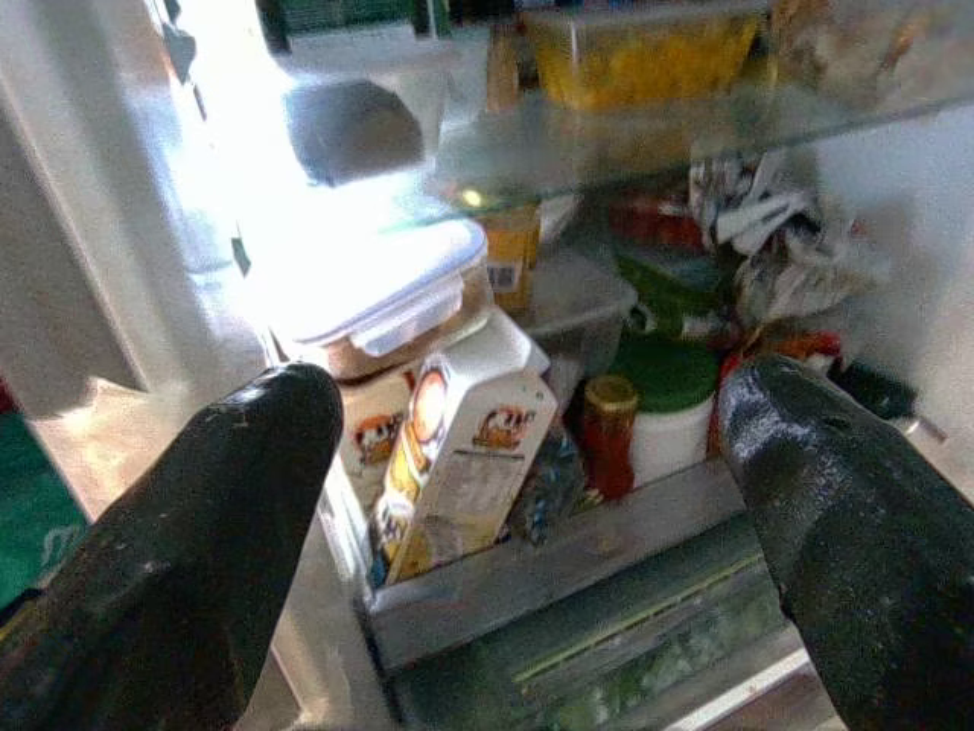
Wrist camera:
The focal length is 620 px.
[request] Find the true width of the milk carton near (481, 404). Give it in inches. No need to be exact. Digits only.
[reply] 4
[request] Roughly how far is the milk carton near (481, 404) from the red-filled jar near (611, 395) in the actual scene? Give it in inches. No need to be exact. Digits only.
[reply] 5
[request] Am I right that the red-filled jar near (611, 395) is wider than 0.7 in? (Y/N)
[reply] Y
[request] Tell me the actual length of the red-filled jar near (611, 395). Give it in inches. No need to be exact. Digits only.
[reply] 4
[request] How long does the milk carton near (481, 404) measure from end to end? Give it in inches. No need to be exact. Digits only.
[reply] 7
